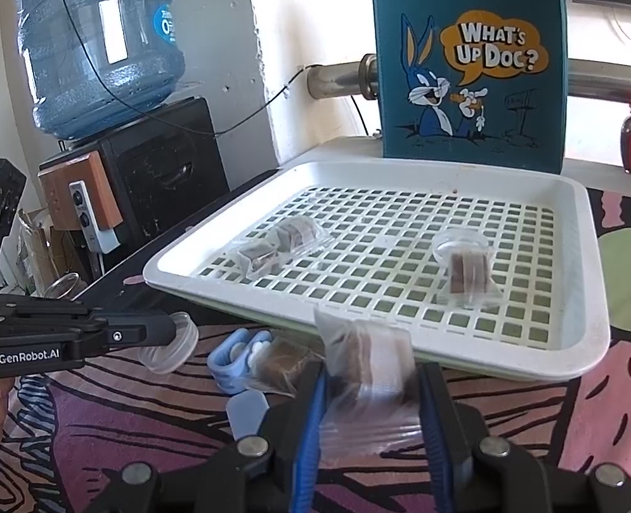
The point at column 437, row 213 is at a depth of 33.4 cm.
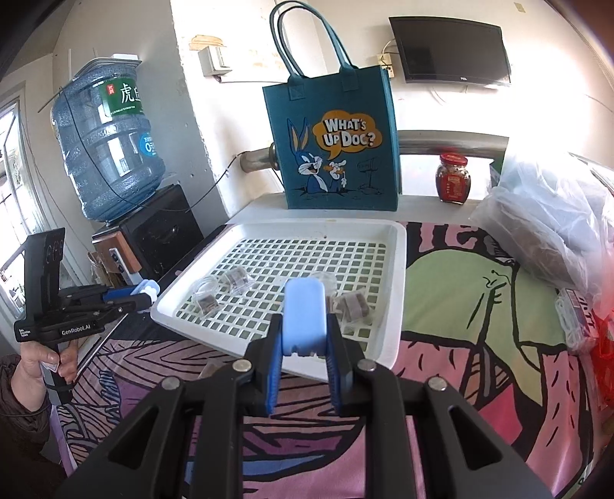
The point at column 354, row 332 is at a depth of 22.4 cm.
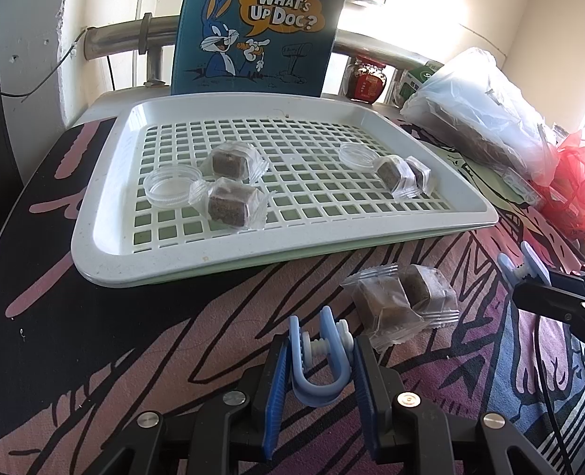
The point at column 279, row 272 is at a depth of 16.9 cm.
